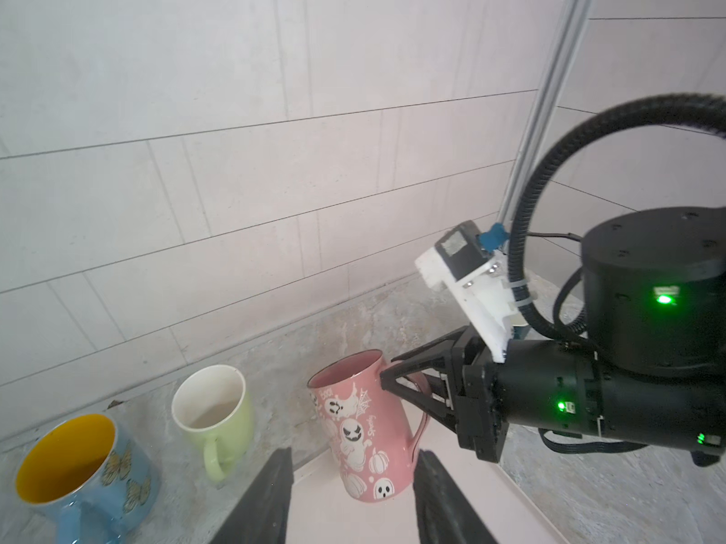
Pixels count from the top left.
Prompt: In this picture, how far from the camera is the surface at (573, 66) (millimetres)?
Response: about 644 millimetres

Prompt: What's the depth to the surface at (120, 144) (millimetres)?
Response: about 345 millimetres

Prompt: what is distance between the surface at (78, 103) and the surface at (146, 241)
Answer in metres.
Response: about 0.155 metres

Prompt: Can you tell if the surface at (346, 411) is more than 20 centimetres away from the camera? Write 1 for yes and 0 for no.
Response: 1

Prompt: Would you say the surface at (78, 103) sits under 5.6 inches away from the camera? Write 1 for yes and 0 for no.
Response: 0

